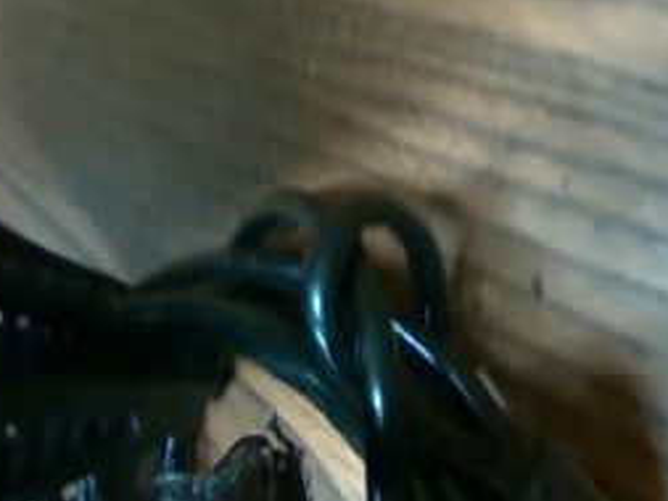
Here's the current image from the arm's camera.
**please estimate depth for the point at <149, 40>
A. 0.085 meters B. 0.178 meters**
B

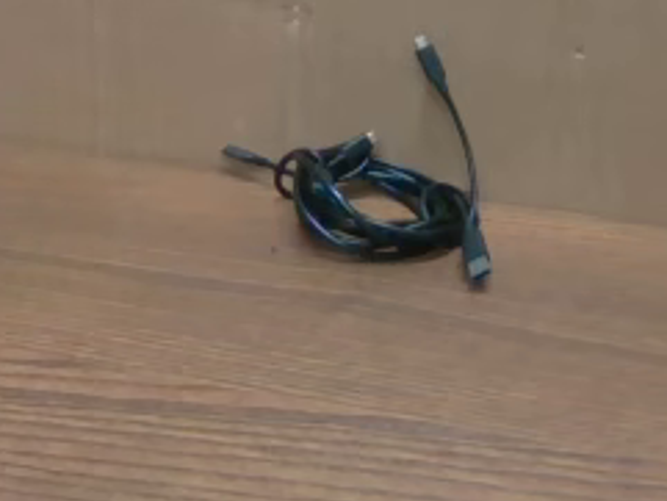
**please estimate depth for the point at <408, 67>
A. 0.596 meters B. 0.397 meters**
A

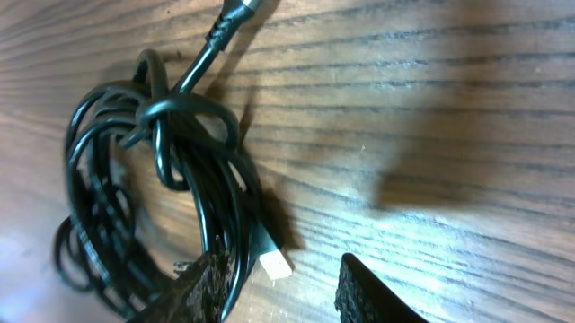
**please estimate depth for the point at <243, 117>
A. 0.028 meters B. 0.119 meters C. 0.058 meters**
B

